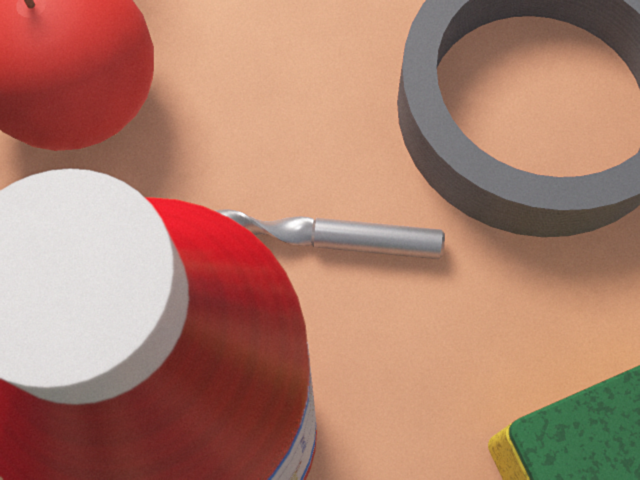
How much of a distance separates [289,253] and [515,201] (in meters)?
0.075

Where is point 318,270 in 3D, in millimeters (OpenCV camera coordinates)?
(0, 10, 278)

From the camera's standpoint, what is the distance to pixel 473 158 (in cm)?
26.5

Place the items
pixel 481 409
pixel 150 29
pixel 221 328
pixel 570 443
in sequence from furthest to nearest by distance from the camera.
pixel 150 29, pixel 481 409, pixel 570 443, pixel 221 328

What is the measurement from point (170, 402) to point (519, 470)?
0.434 feet

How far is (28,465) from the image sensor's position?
0.458ft

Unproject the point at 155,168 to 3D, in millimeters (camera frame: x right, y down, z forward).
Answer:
(-57, -25, 292)

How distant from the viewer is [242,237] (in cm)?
15.9

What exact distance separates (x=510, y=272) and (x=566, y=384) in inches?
1.56

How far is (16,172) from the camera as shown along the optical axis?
292 mm

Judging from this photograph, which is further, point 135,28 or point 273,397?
point 135,28

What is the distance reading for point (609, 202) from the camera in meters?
0.260

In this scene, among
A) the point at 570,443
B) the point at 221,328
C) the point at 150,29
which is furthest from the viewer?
the point at 150,29

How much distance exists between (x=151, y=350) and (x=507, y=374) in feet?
0.577

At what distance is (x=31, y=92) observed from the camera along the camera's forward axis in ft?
0.820

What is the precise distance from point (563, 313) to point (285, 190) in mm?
100

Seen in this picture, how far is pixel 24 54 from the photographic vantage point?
9.71 inches

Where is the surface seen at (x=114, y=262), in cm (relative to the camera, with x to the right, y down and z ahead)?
(-2.7, 0.3, 11.1)

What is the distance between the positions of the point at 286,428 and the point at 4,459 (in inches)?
1.91

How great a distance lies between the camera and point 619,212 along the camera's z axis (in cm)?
27.3

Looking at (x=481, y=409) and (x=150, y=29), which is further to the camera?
(x=150, y=29)

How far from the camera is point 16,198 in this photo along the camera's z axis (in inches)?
4.51
